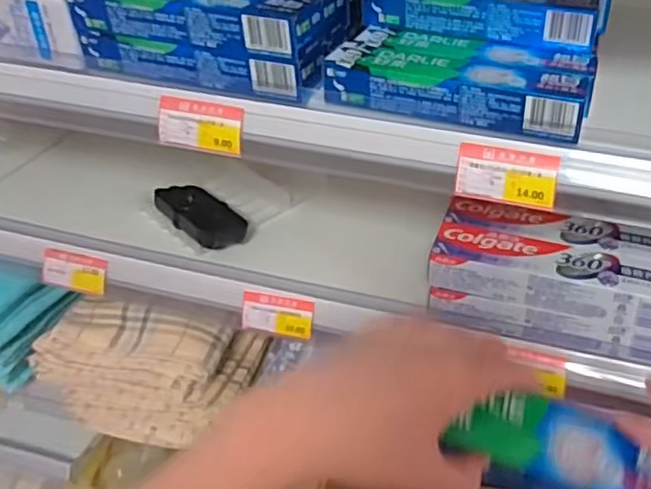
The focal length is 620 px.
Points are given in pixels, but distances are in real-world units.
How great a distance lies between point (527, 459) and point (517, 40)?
0.298 meters

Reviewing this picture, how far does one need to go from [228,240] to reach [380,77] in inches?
10.53

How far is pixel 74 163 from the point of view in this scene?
2.624ft

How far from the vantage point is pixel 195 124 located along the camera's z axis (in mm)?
489

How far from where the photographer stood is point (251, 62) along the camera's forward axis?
448mm

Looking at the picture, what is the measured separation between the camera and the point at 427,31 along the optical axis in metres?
0.471

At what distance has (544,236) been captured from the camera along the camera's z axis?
0.519 metres

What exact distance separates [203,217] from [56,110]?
0.273 metres

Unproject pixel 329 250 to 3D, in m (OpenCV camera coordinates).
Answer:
(0.009, 0.003, 0.648)

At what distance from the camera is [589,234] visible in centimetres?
51.2

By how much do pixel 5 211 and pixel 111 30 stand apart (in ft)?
1.129

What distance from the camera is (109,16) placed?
0.471m

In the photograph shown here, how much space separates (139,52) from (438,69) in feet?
0.755

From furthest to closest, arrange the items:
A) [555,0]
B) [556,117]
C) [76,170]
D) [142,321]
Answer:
1. [76,170]
2. [142,321]
3. [555,0]
4. [556,117]

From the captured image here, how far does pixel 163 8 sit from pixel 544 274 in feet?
1.151

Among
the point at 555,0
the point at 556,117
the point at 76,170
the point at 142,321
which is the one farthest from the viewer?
the point at 76,170

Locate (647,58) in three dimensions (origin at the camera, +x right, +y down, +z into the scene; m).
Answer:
(0.345, -0.198, 0.590)

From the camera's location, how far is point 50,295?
0.825 meters

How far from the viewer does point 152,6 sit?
0.455m

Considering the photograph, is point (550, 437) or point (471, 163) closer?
point (550, 437)

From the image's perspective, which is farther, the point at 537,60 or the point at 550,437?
the point at 537,60

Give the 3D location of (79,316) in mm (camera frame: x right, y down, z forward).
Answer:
(-250, 68, 731)

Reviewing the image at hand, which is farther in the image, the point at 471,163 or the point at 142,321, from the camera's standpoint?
the point at 142,321
